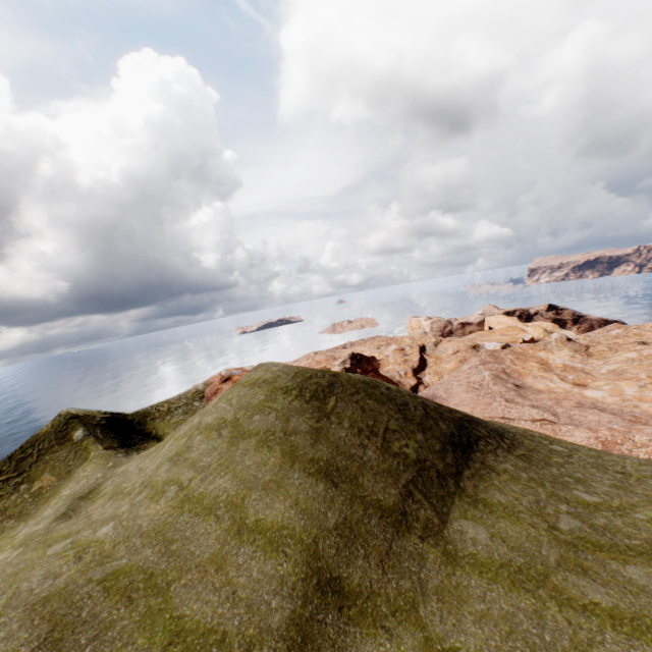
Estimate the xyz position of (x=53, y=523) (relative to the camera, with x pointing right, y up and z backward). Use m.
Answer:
(-13.19, -9.54, -15.78)

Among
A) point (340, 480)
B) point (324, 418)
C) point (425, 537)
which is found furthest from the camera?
point (324, 418)

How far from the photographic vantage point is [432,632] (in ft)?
26.8

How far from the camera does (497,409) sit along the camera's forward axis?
3228 centimetres

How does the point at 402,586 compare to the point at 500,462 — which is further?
the point at 500,462

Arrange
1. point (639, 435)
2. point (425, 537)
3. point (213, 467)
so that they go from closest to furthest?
point (425, 537)
point (213, 467)
point (639, 435)

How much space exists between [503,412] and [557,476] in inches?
635

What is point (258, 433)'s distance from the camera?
1447 cm

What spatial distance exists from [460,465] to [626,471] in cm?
1098

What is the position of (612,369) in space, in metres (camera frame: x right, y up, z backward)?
(33.43, -5.05, -38.00)

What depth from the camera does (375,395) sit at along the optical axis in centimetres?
1780

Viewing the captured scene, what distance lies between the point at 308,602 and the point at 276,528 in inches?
89.3

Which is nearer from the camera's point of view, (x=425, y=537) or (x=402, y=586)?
(x=402, y=586)

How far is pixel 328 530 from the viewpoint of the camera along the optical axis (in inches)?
414

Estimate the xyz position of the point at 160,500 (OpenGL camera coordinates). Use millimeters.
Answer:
(-6518, -6879, -12836)

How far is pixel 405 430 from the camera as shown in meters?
15.8

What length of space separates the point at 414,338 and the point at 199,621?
65.0 m

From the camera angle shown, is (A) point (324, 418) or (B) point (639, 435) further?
(B) point (639, 435)

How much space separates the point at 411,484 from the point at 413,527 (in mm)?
1884

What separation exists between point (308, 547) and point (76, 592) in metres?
6.42

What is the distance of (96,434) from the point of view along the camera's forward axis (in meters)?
26.9

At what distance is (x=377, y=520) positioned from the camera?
11.1m

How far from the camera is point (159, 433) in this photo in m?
30.7
